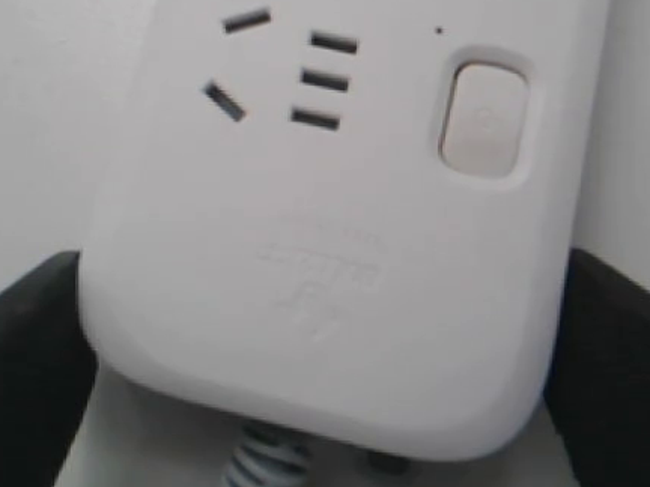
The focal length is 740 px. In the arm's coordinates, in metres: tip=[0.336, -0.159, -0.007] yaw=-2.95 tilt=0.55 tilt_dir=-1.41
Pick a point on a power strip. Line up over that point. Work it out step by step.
Power strip: at (327, 245)
Going straight down, the gripper lands at: (323, 333)
Error right in the picture ≈ 0.000 m
Error up in the picture ≈ 0.013 m
Picture right, in the arm's axes = (cos(yaw), sin(yaw)) = (cos(-2.95), sin(-2.95)) = (-0.982, -0.190)
Picture up, in the arm's axes = (-sin(yaw), cos(yaw)) = (0.190, -0.982)
Move = error right × picture right + error up × picture up = 0.000 × (-0.982, -0.190) + 0.013 × (0.190, -0.982) = (0.002, -0.013) m
Target = tip + move = (0.336, -0.159) + (0.002, -0.013) = (0.338, -0.172) m
Distance to move = √(0.002² + (-0.013)²) = 0.013 m
Lined up to begin with (within 0.02 m)? 0.013 < 0.02, so yes
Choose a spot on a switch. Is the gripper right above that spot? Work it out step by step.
Switch: at (488, 98)
Going straight down, the gripper lands at: (323, 333)
Error right in the picture ≈ 0.025 m
Error up in the picture ≈ 0.036 m
Picture right, in the arm's axes = (cos(yaw), sin(yaw)) = (cos(-2.95), sin(-2.95)) = (-0.982, -0.190)
Picture up, in the arm's axes = (-sin(yaw), cos(yaw)) = (0.190, -0.982)
Move = error right × picture right + error up × picture up = 0.025 × (-0.982, -0.190) + 0.036 × (0.190, -0.982) = (-0.018, -0.040) m
Target = tip + move = (0.336, -0.159) + (-0.018, -0.040) = (0.318, -0.199) m
Distance to move = √((-0.018)² + (-0.040)²) = 0.044 m
Lined up (within 0.02 m)? 0.044 ≥ 0.02, so no
